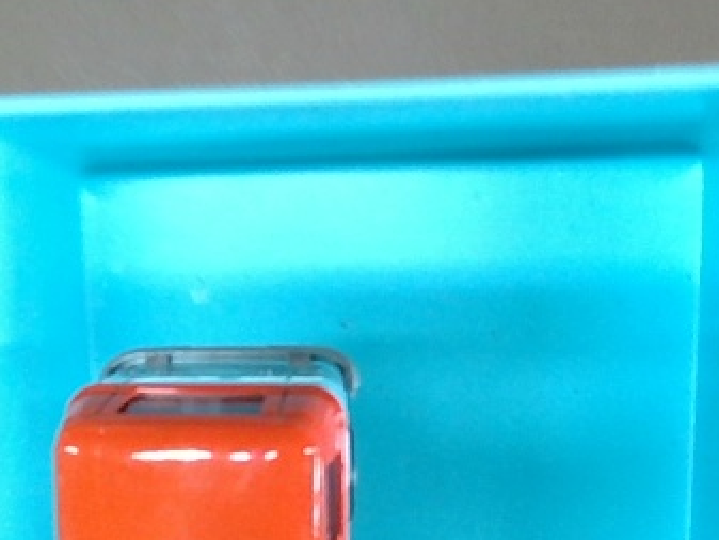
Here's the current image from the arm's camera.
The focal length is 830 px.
Question: Need to know if the point at column 606, row 114 is further from the camera than the point at column 346, row 43. (yes/no)
Answer: No.

Question: Need to know if the point at column 272, row 370 is further from the camera than the point at column 468, row 293. (yes/no)
Answer: No.

Question: What distance is the point at column 84, row 154 from the camera at (centimetres)?
Answer: 25.7 cm.

